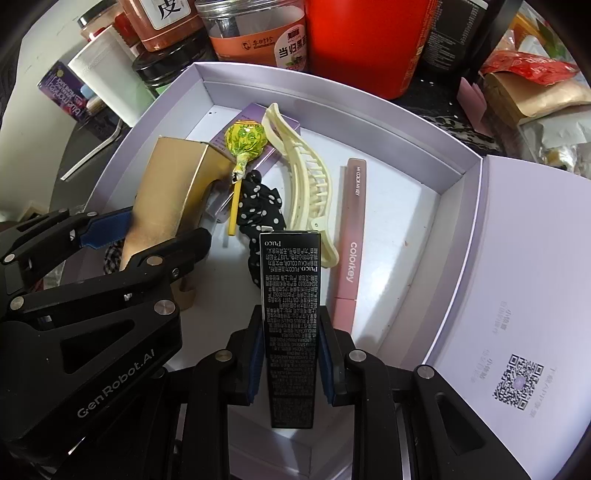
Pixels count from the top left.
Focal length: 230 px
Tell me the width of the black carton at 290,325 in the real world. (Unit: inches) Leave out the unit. 0.9
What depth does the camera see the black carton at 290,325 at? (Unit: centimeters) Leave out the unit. 9.8
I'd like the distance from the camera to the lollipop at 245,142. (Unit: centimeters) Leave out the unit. 12.0
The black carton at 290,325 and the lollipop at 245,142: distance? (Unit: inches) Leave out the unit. 4.0
